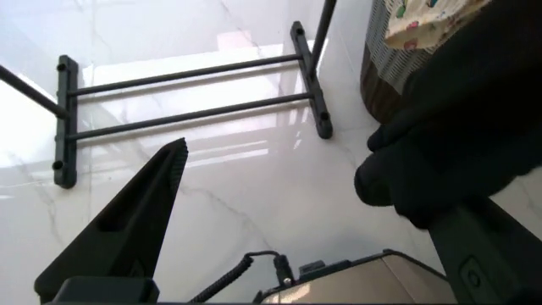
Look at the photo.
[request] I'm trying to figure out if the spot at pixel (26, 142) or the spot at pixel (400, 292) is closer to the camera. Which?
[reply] Weighing the spot at pixel (26, 142) against the spot at pixel (400, 292) for camera distance, the nearer is the spot at pixel (400, 292).
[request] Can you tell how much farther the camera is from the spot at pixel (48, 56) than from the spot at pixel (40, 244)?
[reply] Taking the spot at pixel (40, 244) as the reference, the spot at pixel (48, 56) is farther away by 19.5 centimetres.
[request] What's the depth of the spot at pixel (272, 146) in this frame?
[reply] The spot at pixel (272, 146) is at a depth of 81.1 centimetres.
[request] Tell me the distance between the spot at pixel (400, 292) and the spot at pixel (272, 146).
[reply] The segment joining the spot at pixel (400, 292) and the spot at pixel (272, 146) has a length of 48.5 centimetres.
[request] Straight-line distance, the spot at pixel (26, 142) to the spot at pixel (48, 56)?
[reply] The spot at pixel (26, 142) and the spot at pixel (48, 56) sit about 30.0 centimetres from each other.
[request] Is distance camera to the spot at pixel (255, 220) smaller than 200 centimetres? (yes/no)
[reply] Yes
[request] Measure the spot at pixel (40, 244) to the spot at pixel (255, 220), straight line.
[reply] The real-world distance between the spot at pixel (40, 244) and the spot at pixel (255, 220) is approximately 54.0 centimetres.
